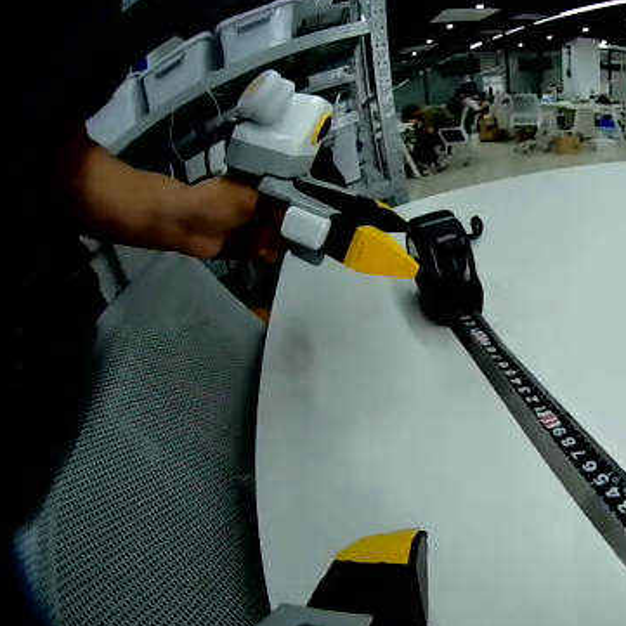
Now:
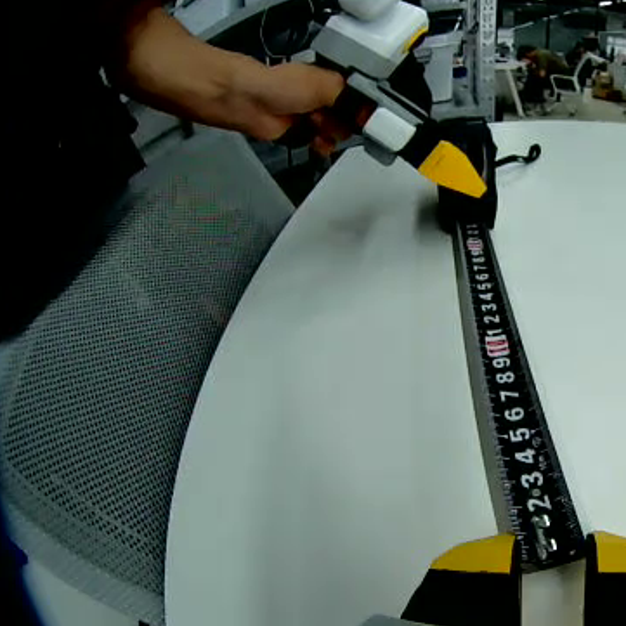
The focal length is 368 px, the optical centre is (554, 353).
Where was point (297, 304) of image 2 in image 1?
[324, 422]
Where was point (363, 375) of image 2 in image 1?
[435, 471]
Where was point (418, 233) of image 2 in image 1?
[415, 330]
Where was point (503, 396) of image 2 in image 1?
[575, 455]
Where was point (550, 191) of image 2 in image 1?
[507, 262]
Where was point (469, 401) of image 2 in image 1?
[540, 464]
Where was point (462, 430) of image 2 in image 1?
[547, 488]
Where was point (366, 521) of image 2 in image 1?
[505, 586]
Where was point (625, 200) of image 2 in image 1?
[576, 253]
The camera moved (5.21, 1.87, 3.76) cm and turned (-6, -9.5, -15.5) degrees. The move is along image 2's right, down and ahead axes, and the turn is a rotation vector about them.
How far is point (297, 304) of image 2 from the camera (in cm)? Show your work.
Same point in image 1: (324, 422)
Lens distortion: too large to triangulate
Depth ≈ 21.1 cm
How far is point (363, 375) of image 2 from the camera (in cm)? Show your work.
Same point in image 1: (435, 471)
Lens distortion: too large to triangulate
Depth ≈ 17.4 cm
